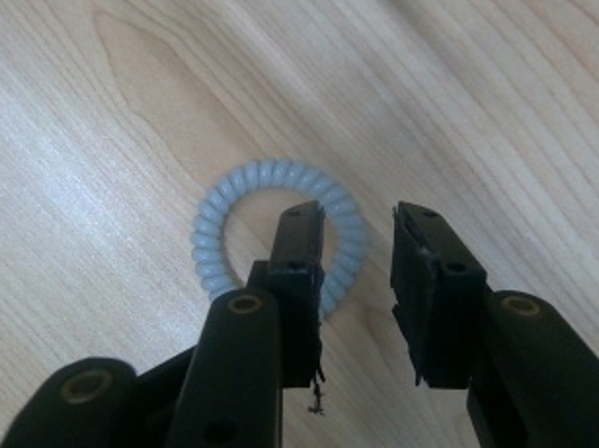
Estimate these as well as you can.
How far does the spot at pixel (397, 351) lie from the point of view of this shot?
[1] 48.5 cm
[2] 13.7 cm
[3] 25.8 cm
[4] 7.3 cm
[2]
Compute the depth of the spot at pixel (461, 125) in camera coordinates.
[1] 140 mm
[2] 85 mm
[1]
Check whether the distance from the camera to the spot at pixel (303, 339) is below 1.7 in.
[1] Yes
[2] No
[2]
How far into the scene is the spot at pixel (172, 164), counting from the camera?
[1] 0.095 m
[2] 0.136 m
[2]
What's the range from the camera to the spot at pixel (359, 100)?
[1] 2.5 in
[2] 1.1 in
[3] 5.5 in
[3]
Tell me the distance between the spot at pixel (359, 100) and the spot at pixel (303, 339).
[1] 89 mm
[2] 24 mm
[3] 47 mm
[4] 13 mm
[1]
